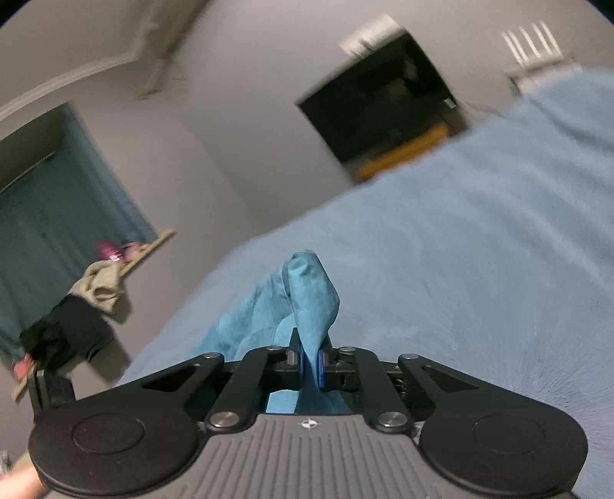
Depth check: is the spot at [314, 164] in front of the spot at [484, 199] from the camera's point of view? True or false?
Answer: False.
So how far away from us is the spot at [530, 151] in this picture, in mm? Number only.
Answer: 294
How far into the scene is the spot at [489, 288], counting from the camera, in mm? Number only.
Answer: 210
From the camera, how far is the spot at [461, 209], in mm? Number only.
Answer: 325
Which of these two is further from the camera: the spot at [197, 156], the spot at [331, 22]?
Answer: spot at [197, 156]
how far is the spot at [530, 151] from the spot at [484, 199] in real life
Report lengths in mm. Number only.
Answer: 125
